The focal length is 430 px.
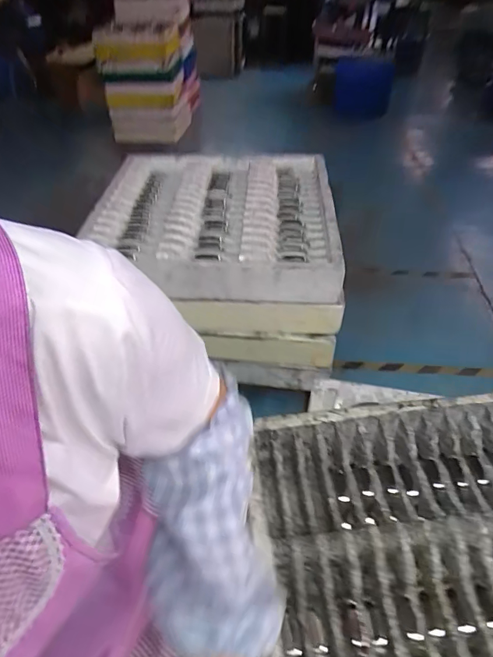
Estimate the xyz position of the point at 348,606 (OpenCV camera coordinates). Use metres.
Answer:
(0.123, 0.335, 0.511)

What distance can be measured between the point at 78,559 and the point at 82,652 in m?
0.203

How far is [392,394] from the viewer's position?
823 millimetres

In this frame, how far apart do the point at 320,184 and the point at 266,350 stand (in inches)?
19.02

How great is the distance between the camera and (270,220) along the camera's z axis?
3.184 ft

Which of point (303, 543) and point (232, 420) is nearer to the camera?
point (232, 420)

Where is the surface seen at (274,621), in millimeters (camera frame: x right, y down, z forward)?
(22, 229, 331)

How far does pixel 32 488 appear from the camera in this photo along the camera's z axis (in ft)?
0.747

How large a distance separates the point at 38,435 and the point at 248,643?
22.7 cm

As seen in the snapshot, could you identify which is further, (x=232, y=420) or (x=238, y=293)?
(x=238, y=293)

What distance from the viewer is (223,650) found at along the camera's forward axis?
0.303 meters

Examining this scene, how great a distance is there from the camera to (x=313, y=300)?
864 millimetres

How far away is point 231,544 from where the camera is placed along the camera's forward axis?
36.3cm

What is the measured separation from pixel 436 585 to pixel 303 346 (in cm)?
51.7

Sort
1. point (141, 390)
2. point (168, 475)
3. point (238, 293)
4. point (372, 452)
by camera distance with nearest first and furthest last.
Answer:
point (141, 390) → point (168, 475) → point (372, 452) → point (238, 293)

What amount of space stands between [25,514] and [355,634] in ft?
1.451

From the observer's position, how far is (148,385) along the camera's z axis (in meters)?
0.264

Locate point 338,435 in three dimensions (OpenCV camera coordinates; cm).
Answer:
(14.4, 16.7, 66.5)

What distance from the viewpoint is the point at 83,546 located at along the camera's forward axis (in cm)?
27.6

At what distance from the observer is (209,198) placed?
3.595ft

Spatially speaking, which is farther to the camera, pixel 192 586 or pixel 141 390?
pixel 192 586

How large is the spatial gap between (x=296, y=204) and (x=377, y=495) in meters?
0.688

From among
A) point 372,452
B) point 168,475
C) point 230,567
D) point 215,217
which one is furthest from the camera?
point 215,217
